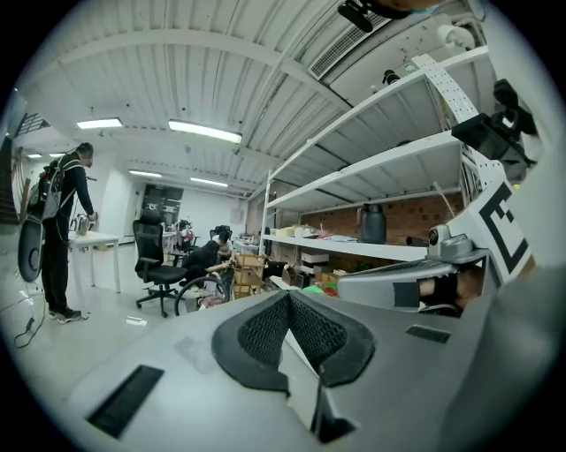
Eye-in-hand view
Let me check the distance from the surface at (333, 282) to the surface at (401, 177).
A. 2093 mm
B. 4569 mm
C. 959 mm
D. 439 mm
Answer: C.
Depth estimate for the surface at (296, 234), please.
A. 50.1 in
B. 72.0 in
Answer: A.
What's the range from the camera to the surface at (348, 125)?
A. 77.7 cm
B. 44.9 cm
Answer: A.
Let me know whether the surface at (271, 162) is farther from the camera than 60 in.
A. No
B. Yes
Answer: B.
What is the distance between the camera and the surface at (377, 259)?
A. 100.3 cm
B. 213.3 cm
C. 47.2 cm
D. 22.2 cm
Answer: A.
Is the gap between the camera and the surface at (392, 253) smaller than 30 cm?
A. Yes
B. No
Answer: B.
